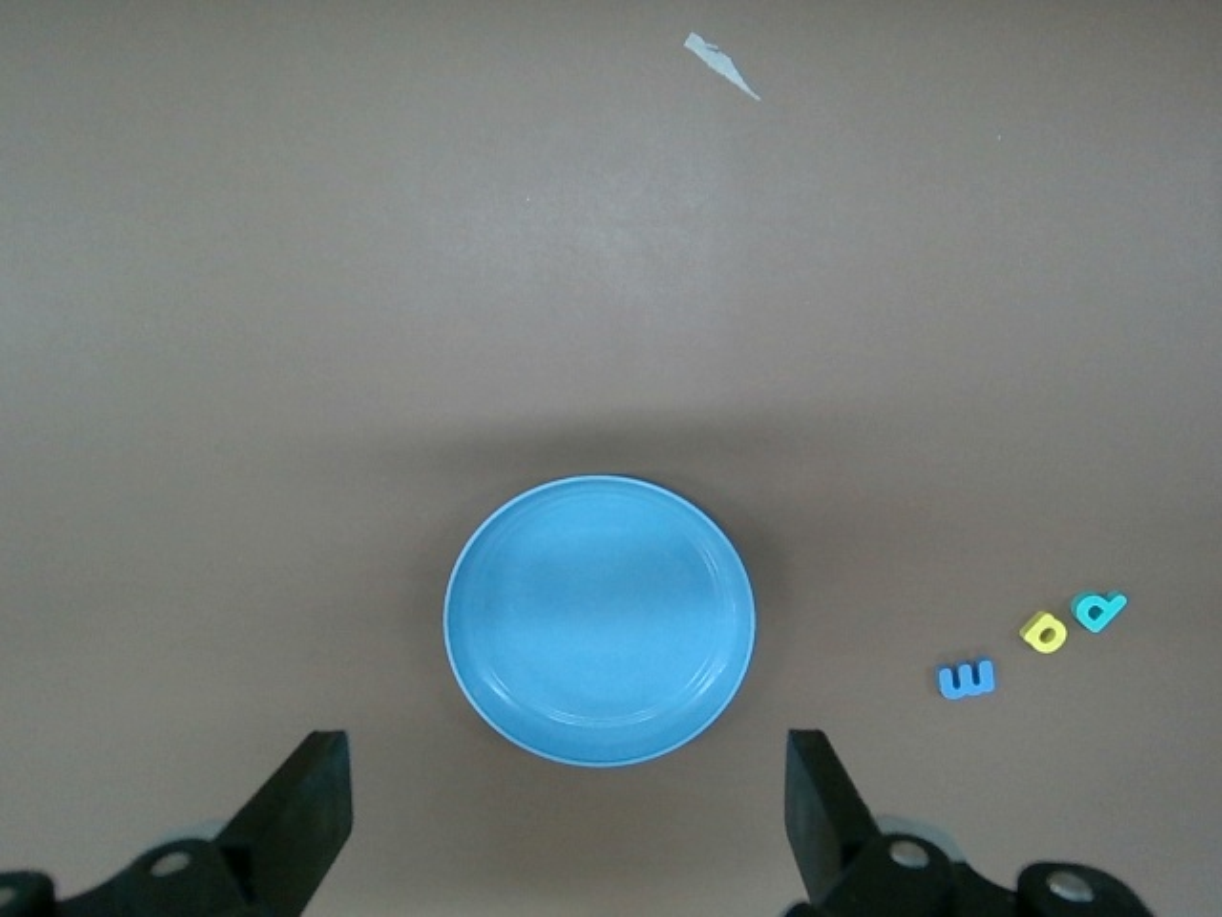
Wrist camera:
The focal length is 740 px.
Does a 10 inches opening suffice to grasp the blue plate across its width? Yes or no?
yes

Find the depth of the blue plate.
approximately 19.1 inches

